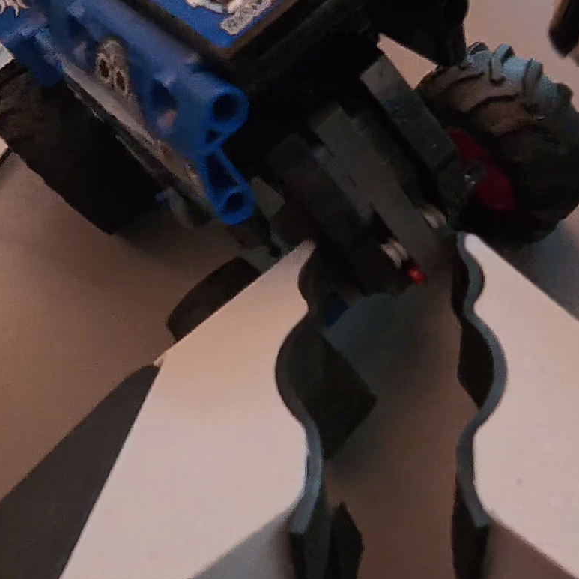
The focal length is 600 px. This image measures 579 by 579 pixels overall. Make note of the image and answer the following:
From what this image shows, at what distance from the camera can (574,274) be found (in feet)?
0.560

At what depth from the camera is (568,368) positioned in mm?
86

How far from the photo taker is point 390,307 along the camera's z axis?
189 mm

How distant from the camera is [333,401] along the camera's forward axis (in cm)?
15.0

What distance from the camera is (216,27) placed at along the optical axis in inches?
3.83
